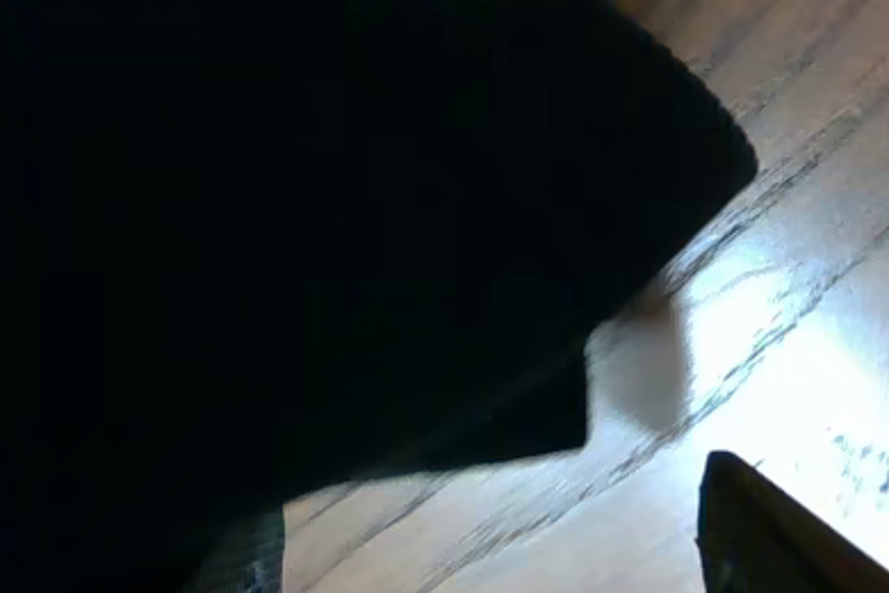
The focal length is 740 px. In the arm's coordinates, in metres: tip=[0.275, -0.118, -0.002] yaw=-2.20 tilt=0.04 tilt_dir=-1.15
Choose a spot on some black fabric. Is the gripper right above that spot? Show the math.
Black fabric: pixel (242, 169)
Spot straight below the gripper: (483, 456)
Gap right in the image ≈ -0.027 m
Gap up in the image ≈ 0.045 m
Image right, in the arm's axes = (cos(yaw), sin(yaw)) = (cos(-2.20), sin(-2.20)) = (-0.589, -0.808)
Image up, in the arm's axes = (-sin(yaw), cos(yaw)) = (0.808, -0.589)
Move = gap right × image right + gap up × image up = -0.027 × (-0.589, -0.808) + 0.045 × (0.808, -0.589) = (0.052, -0.005) m
New position = tip + move = (0.275, -0.118) + (0.052, -0.005) = (0.327, -0.123) m
Distance to move = √(0.052² + (-0.005)²) = 0.052 m
Lined up (within 0.02 m)? 0.052 ≥ 0.02, so no
